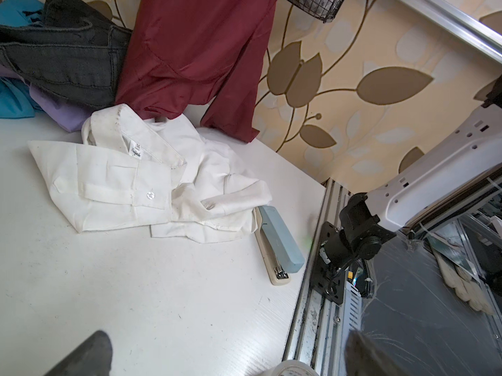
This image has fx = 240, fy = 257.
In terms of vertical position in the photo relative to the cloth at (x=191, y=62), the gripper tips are further down.
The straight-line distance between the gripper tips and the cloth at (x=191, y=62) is 44.4 centimeters.
